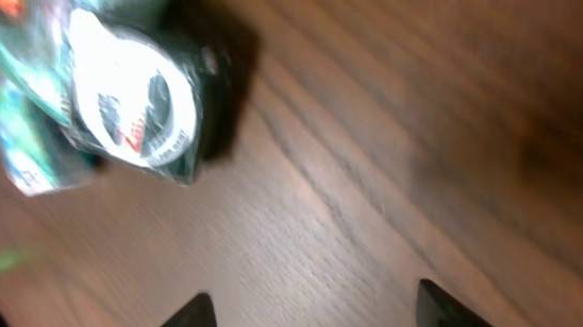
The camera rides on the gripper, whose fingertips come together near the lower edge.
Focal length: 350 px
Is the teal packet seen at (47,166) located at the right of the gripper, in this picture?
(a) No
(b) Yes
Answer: (a) No
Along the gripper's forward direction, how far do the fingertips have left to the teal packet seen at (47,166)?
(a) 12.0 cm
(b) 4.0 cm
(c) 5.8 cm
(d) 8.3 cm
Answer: (a) 12.0 cm
